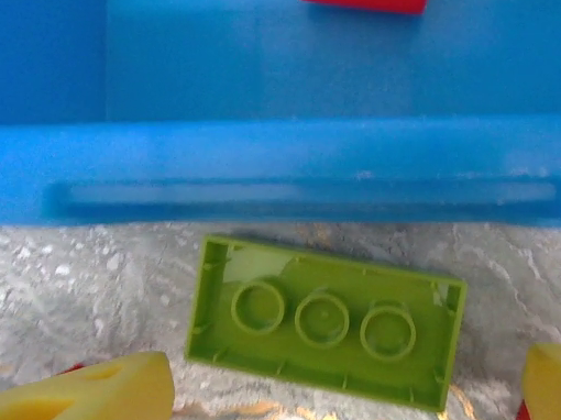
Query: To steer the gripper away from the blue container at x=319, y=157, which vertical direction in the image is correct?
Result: down
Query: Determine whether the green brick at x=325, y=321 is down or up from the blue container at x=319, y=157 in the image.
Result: down
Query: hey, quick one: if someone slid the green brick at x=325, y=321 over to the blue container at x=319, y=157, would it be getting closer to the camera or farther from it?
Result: closer
